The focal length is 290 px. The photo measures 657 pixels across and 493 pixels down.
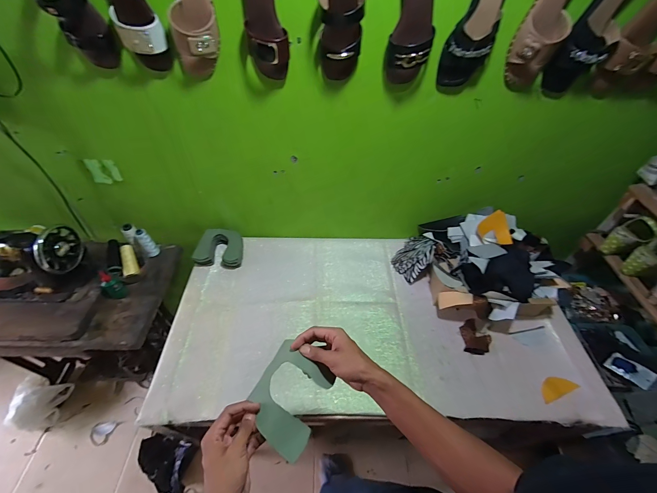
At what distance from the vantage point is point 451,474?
1.257 ft

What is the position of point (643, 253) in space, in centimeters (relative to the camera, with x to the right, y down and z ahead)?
(87.4, 2.1, 79.8)

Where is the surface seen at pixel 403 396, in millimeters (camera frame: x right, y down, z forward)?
(111, 221, 425)

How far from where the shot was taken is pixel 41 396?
1306 millimetres

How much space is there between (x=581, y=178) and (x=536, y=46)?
2.127 feet

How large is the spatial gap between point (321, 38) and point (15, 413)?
6.182 feet

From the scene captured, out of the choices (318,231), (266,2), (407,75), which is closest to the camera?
(266,2)

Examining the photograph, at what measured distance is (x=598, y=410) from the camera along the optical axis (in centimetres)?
70.1

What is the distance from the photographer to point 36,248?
0.768m

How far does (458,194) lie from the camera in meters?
0.995

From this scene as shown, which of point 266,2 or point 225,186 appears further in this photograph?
point 225,186

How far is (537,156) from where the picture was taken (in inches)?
37.77

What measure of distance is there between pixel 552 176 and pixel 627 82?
1.441ft

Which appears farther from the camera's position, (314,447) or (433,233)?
(314,447)

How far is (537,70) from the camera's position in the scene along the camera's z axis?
2.137 ft

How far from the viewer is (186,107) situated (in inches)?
29.52

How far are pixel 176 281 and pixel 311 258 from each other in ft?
2.284

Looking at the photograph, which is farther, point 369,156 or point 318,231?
point 318,231

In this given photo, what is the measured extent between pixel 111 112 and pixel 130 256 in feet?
1.442

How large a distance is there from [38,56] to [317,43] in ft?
2.019

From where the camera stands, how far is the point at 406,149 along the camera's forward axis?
2.760 feet

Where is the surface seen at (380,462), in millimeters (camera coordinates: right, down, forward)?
(221, 922, 1231)

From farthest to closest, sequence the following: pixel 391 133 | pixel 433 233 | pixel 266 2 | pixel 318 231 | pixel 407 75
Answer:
pixel 318 231
pixel 433 233
pixel 391 133
pixel 407 75
pixel 266 2
